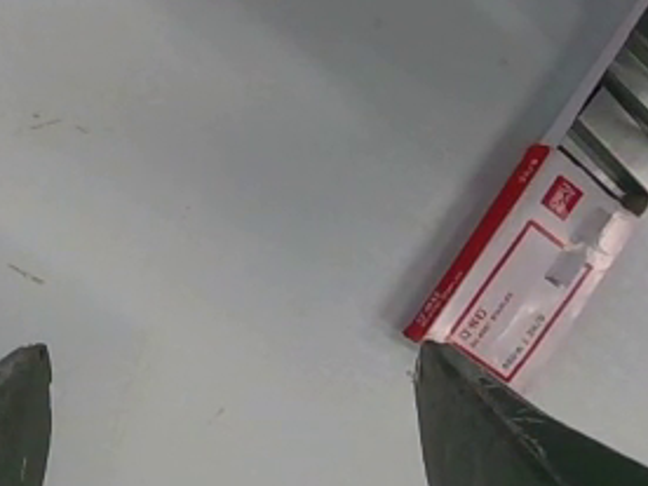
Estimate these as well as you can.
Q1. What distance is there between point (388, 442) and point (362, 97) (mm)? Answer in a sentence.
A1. Point (388, 442) and point (362, 97) are 104 mm apart.

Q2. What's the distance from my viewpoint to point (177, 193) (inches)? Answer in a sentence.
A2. In this image, the depth of point (177, 193) is roughly 9.6 in.

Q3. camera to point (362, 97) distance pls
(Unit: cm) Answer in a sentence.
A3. Point (362, 97) is at a depth of 25.4 cm.

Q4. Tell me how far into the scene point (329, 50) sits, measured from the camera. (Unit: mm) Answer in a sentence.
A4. Point (329, 50) is at a depth of 248 mm.

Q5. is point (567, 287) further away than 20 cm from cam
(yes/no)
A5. Yes.

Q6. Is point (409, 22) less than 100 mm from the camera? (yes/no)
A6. No.

